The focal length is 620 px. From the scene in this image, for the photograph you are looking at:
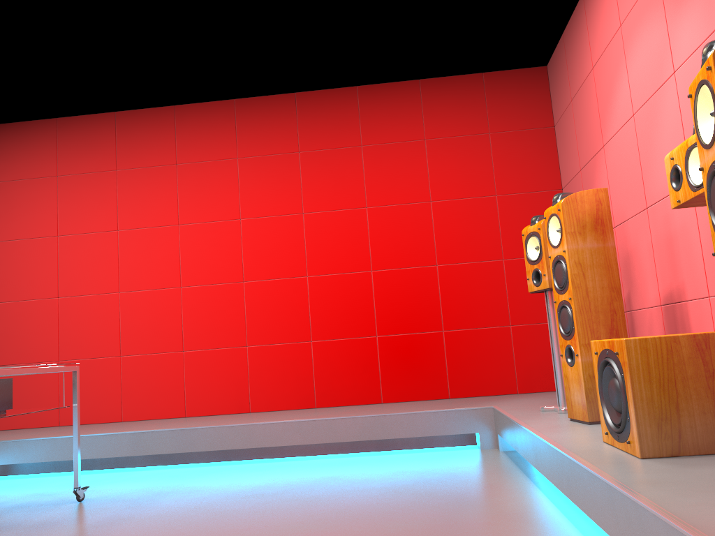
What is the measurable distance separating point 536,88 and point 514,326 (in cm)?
186

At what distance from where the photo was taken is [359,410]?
13.7 ft

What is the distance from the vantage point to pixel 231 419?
167 inches

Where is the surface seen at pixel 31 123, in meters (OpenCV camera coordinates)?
(-2.70, -1.20, 5.14)

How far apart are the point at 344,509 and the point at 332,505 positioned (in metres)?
0.10

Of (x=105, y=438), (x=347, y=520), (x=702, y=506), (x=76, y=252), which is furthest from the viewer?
(x=76, y=252)

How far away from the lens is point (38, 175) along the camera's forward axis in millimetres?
5071

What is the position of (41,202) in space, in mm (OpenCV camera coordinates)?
(-2570, -537, 5037)

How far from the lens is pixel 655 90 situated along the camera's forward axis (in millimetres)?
2946

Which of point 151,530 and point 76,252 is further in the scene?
point 76,252

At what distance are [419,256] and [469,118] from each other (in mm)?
1161

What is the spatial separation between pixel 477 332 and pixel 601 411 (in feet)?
7.96

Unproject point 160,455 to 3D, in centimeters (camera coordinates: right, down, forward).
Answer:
(-130, 124, 409)

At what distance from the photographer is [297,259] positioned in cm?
480

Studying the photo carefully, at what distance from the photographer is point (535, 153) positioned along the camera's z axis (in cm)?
477

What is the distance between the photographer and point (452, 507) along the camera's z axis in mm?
2440

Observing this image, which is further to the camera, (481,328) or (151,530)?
(481,328)

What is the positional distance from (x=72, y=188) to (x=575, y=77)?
3931 millimetres

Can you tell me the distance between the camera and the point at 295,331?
4733mm

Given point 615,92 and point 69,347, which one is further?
point 69,347

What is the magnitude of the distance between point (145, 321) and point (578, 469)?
12.3 feet

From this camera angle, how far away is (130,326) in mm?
4840

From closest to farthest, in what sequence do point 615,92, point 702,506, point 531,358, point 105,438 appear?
point 702,506, point 615,92, point 105,438, point 531,358
